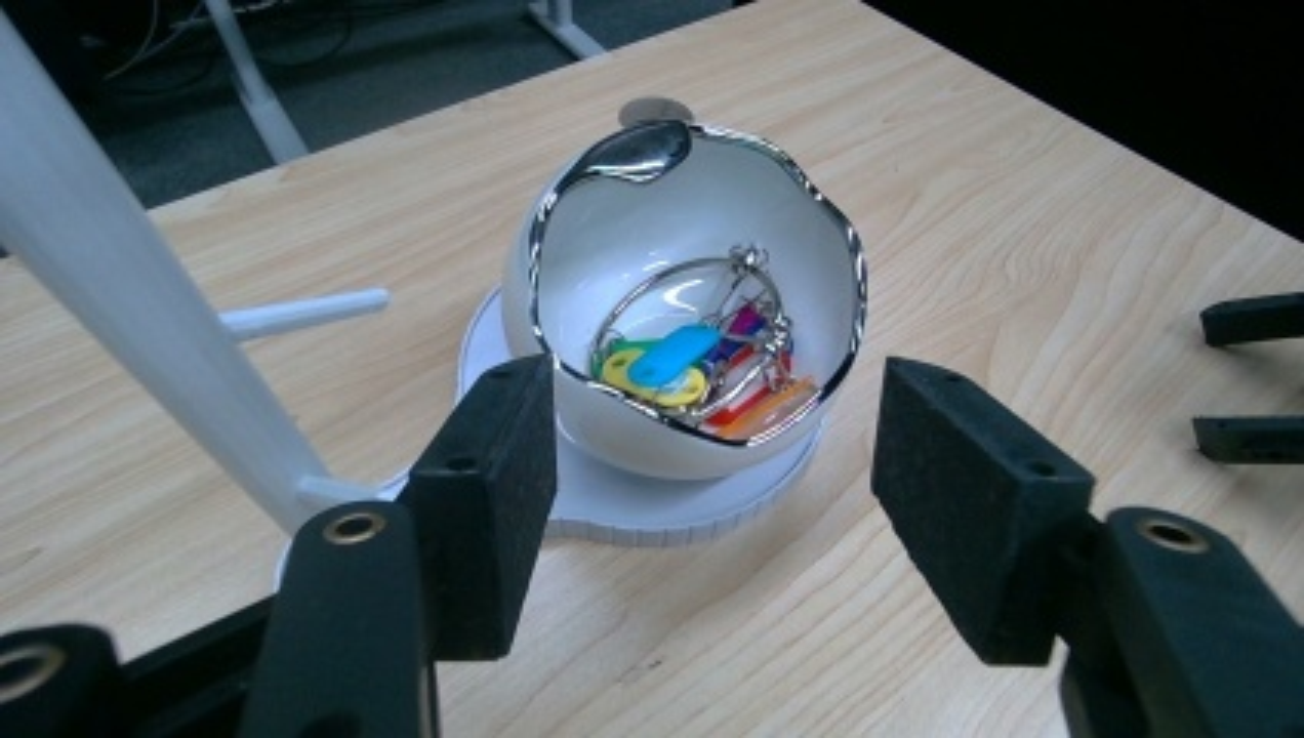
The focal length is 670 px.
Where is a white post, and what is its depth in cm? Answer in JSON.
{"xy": [139, 309], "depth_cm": 12.4}
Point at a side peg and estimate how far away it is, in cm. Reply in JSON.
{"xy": [299, 312], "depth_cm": 16.7}
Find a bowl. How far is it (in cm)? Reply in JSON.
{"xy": [647, 262], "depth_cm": 29.8}
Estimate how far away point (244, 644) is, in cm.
6.4
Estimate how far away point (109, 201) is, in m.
0.113
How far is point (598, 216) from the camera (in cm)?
27.2
